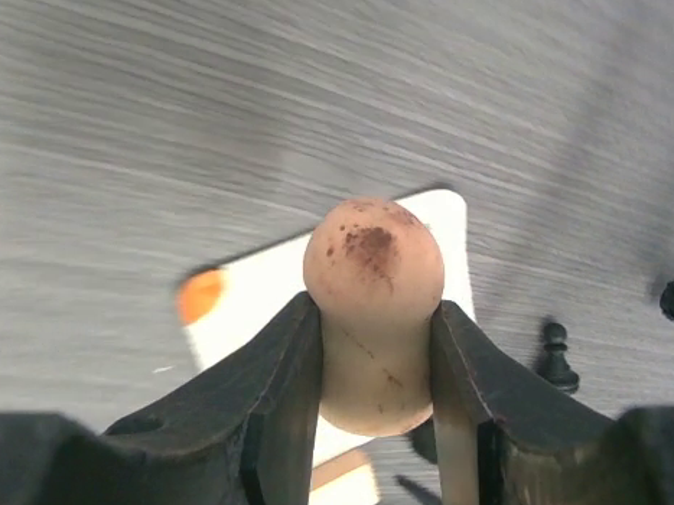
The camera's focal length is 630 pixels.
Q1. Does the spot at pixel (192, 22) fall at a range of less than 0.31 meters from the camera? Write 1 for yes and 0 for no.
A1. 1

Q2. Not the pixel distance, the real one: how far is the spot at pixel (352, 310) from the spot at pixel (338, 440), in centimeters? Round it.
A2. Around 15 centimeters, point to point.

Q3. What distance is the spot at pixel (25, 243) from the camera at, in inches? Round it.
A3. That's 8 inches.

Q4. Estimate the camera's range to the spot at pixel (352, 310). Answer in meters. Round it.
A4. Roughly 0.13 meters from the viewpoint.

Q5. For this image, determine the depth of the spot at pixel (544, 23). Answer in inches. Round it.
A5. Looks like 9 inches.

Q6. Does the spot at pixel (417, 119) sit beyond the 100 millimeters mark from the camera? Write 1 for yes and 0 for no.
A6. 1

